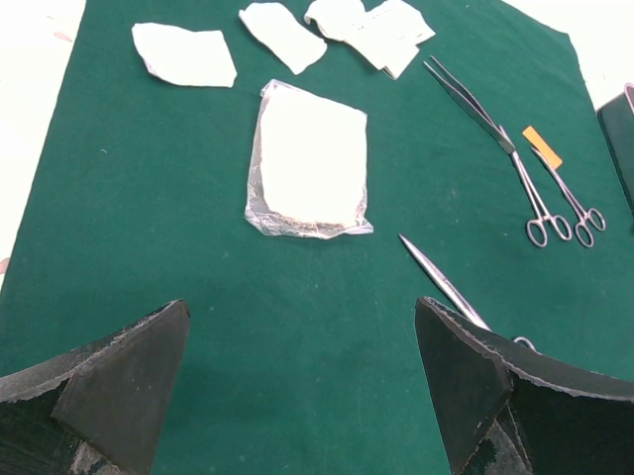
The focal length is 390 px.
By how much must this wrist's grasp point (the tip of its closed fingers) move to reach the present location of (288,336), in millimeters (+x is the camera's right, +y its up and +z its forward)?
(-13, -35, 90)

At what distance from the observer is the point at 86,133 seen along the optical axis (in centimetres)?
22.9

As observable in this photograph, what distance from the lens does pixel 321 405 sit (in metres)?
0.232

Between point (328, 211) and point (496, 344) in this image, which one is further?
point (328, 211)

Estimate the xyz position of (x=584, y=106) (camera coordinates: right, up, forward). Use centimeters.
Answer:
(36.4, 18.7, 53.1)

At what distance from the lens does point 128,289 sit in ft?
0.686

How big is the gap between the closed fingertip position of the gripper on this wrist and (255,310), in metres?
0.095

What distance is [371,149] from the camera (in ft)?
1.069

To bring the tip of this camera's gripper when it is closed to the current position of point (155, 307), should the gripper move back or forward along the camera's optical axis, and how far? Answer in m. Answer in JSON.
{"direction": "forward", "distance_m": 0.063}

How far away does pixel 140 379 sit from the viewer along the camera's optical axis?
106mm

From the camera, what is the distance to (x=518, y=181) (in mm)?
402

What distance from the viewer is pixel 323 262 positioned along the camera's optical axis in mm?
267

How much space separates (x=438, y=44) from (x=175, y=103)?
0.311m

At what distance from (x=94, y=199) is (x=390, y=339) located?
206mm

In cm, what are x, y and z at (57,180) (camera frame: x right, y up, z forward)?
(-14.8, 3.4, 21.3)

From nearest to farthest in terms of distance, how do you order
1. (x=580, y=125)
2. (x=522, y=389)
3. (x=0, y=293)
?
(x=522, y=389)
(x=0, y=293)
(x=580, y=125)

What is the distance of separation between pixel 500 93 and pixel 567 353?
11.59 inches

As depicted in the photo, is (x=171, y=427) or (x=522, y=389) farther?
(x=171, y=427)

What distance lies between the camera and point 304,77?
322 millimetres

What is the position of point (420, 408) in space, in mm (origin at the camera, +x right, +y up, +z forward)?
(65, -113, 259)

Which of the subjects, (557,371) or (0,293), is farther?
(0,293)

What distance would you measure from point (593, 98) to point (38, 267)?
69.0 cm

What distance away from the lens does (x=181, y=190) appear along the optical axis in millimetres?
242

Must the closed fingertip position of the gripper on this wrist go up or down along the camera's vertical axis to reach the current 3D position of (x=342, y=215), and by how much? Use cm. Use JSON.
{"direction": "up", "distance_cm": 4.2}

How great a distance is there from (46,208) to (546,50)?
62.6cm

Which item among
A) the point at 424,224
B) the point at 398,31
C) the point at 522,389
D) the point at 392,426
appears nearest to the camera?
the point at 522,389

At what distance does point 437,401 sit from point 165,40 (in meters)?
0.288
